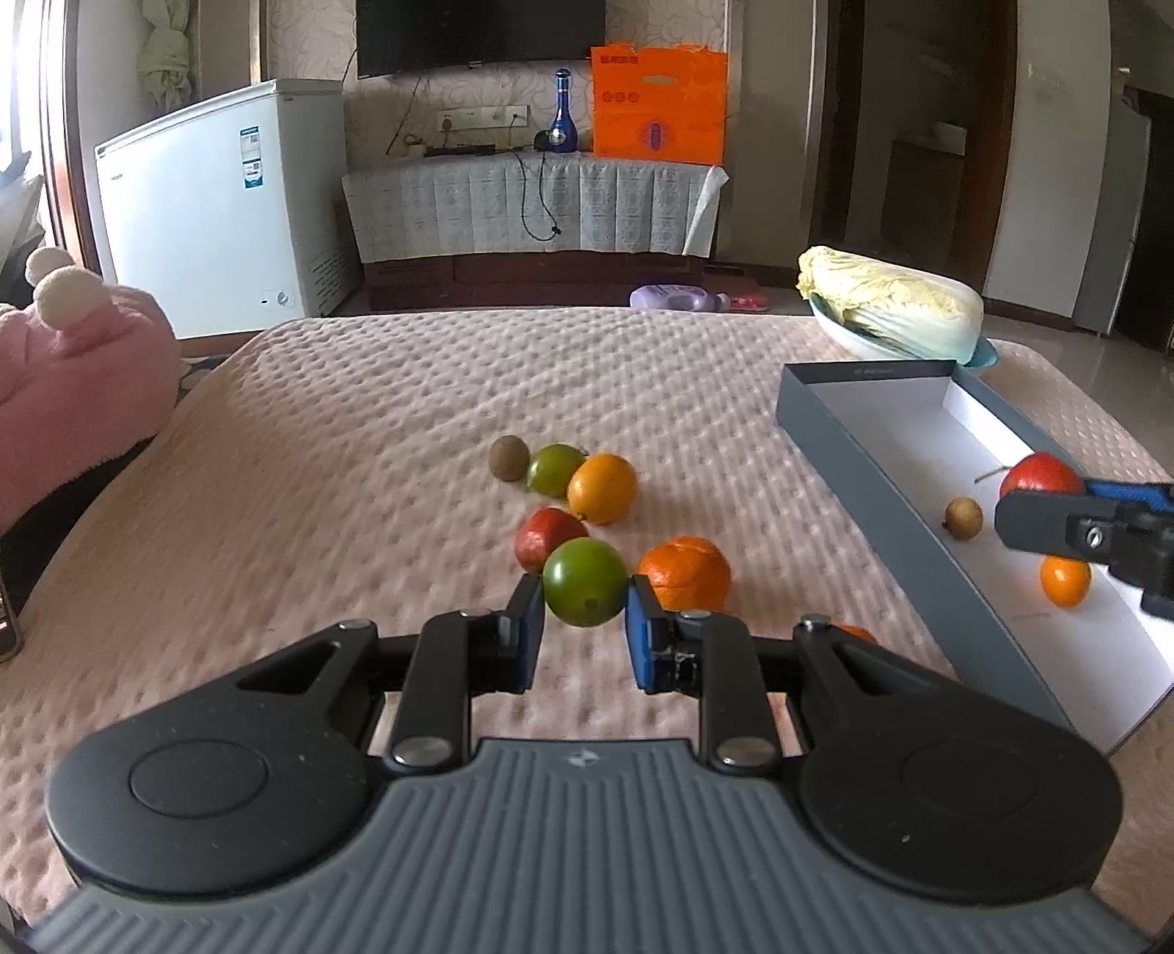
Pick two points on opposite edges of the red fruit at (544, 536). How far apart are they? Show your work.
Actual size ≈ 3.1 cm
Endpoints: (517, 558), (571, 516)
Size in pixels = √((571 − 517)² + (558 − 516)²) = 68 px
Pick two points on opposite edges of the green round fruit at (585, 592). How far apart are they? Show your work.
Actual size ≈ 2.6 cm
Endpoints: (585, 537), (585, 627)
Size in pixels = 627 − 537 = 90 px
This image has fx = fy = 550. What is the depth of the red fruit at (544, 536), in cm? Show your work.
Depth = focal length × actual size / size in pixels = 550 × 3.1 / 68 = 25.1 cm
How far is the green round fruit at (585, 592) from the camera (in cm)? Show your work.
Depth = focal length × actual size / size in pixels = 550 × 2.6 / 90 = 15.9 cm
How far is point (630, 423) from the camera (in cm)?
36.0
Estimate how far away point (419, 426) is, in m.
0.354
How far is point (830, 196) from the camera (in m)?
2.858
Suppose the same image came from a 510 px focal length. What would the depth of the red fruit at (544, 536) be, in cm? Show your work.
Depth = focal length × actual size / size in pixels = 510 × 3.1 / 68 = 23.2 cm
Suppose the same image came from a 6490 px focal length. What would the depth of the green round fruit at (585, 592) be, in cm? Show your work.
Depth = focal length × actual size / size in pixels = 6490 × 2.6 / 90 = 187.5 cm
